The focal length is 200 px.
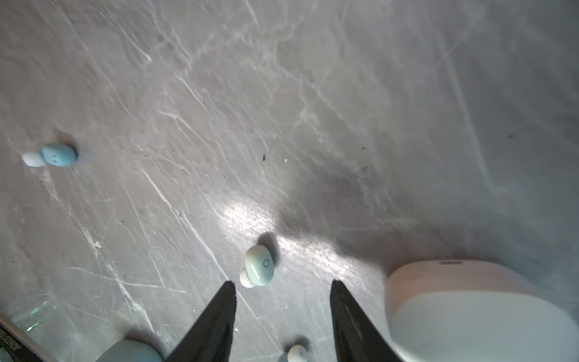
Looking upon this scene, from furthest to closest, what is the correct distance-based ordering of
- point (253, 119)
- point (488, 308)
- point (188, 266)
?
point (188, 266) > point (253, 119) > point (488, 308)

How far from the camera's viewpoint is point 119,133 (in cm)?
14.0

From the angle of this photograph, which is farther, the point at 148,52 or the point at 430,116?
the point at 148,52

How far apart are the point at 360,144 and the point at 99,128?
0.578 ft

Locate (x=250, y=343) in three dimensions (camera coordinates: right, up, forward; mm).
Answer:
(-23, -113, 145)

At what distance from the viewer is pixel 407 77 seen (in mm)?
86

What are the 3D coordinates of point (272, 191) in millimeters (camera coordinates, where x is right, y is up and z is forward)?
(-6, -9, 115)

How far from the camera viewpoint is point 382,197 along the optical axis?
0.099 meters

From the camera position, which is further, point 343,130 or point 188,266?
point 188,266

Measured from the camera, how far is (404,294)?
8.4cm

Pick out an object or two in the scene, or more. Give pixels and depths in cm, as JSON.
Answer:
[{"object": "light blue earbud", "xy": [58, 154], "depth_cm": 14.7}]

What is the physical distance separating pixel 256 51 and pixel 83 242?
0.213 metres

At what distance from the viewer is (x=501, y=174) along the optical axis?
0.084 m

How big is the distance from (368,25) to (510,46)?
52 millimetres

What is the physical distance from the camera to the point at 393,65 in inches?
3.42

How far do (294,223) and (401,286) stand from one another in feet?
0.185

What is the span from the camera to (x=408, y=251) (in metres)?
0.101

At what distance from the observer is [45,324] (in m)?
0.234
